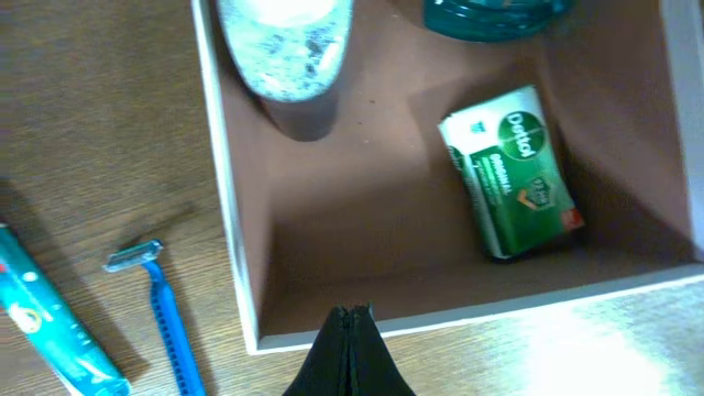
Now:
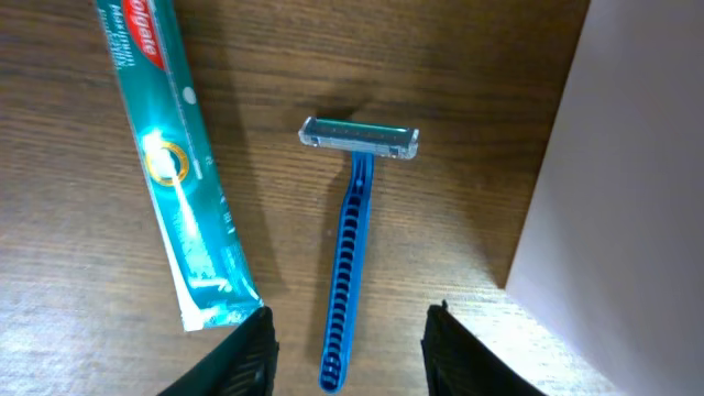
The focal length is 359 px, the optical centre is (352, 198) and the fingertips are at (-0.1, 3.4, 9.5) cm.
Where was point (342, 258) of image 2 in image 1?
[164, 331]
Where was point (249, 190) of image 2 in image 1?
[98, 312]
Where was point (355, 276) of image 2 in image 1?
[176, 339]
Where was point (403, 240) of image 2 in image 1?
[208, 302]
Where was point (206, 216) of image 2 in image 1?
[63, 341]
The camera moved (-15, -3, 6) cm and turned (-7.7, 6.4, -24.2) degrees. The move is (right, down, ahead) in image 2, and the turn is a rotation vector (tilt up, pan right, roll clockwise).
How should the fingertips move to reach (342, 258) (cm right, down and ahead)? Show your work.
Match in image 1: (164, 331)
Lens distortion: small
Without the rotation = (164, 331) rotated by (7.7, -6.4, 24.2) degrees = (85, 187)
Shift in x = 85 - 342 = -257 px
Pixels from centre = 85 - 352 = -267 px
Depth = (focal length * move right - pixels from centre * move ahead) / shift = (359 * (-15) - (-267) * 6) / (-257) = (-5385 - (-1602)) / (-257) = -3783 / (-257) = 14.7 cm
Right of the camera = (x - centre x) * depth / focal length = (342 - 352) * 14.7 / 359 = -0.4 cm
Down from the camera = (y - centre y) * depth / focal length = (258 - 198) * 14.7 / 359 = 2.5 cm
Offset = (right, down, depth) - fingertips = (-0.4, 2.5, 14.7) - (-0.1, 3.4, 9.5) = (-0.3, -0.9, 5.2) cm
If I closed now, would that point be between the fingertips? no
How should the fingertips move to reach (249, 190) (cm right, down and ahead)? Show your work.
Match in image 1: (98, 312)
Lens distortion: small
Without the rotation = (98, 312) rotated by (7.7, -6.4, 24.2) degrees = (20, 140)
Shift in x = 20 - 249 = -229 px
Pixels from centre = 20 - 352 = -332 px
Depth = (focal length * move right - pixels from centre * move ahead) / shift = (359 * (-15) - (-332) * 6) / (-229) = (-5385 - (-1992)) / (-229) = -3393 / (-229) = 14.8 cm
Right of the camera = (x - centre x) * depth / focal length = (249 - 352) * 14.8 / 359 = -4.2 cm
Down from the camera = (y - centre y) * depth / focal length = (190 - 198) * 14.8 / 359 = -0.3 cm
Offset = (right, down, depth) - fingertips = (-4.2, -0.3, 14.8) - (-0.1, 3.4, 9.5) = (-4.1, -3.7, 5.3) cm
If I closed now, would that point be between the fingertips? no
